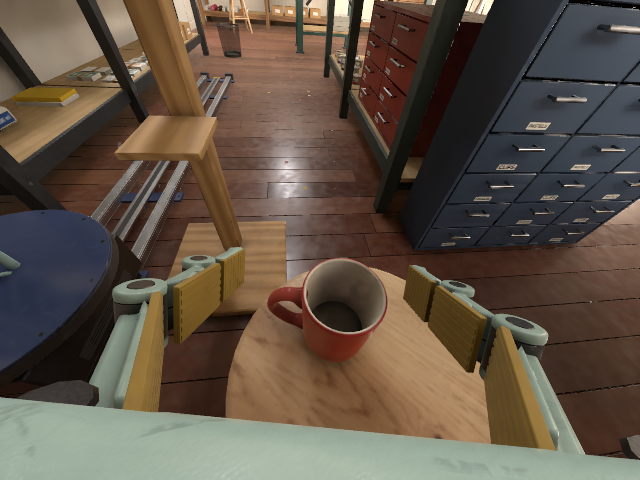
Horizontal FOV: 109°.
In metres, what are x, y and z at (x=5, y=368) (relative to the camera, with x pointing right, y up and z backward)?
(-0.543, -0.222, -0.395)

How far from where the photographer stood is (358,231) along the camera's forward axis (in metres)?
1.022

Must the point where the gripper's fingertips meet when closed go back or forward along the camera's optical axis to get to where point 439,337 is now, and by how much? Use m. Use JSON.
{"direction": "back", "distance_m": 0.050}

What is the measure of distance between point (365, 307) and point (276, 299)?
10.5 cm

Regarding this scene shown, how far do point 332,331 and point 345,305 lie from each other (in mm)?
114

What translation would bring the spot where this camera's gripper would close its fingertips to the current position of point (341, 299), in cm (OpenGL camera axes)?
(2.3, -4.4, -9.8)

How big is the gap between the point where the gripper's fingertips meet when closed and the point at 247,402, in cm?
15.6

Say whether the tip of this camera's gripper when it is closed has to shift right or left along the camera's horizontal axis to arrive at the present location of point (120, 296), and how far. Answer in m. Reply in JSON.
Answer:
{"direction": "left", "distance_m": 0.093}

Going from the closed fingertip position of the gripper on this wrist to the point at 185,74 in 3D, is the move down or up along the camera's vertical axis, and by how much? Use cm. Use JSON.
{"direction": "up", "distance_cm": 36.0}

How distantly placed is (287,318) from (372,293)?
99 mm

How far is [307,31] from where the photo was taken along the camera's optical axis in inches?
122.04

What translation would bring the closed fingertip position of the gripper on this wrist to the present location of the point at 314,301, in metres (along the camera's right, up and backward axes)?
(-0.012, -0.042, -0.081)

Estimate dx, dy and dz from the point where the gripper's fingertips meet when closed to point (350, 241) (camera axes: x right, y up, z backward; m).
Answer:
(0.126, 0.026, -0.783)

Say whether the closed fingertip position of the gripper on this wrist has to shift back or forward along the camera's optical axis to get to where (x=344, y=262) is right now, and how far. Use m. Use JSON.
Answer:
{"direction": "forward", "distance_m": 0.041}

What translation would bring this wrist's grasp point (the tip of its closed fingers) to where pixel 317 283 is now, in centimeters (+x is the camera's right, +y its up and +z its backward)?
(-0.8, -1.5, -5.4)

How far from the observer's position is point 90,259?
1.785 ft

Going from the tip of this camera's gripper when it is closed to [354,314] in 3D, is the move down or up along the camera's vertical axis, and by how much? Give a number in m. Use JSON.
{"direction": "down", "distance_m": 0.062}

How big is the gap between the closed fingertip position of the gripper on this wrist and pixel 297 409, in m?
0.145

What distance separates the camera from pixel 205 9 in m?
4.120

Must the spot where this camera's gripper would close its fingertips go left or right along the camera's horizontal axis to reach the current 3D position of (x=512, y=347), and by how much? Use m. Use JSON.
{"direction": "right", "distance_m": 0.072}
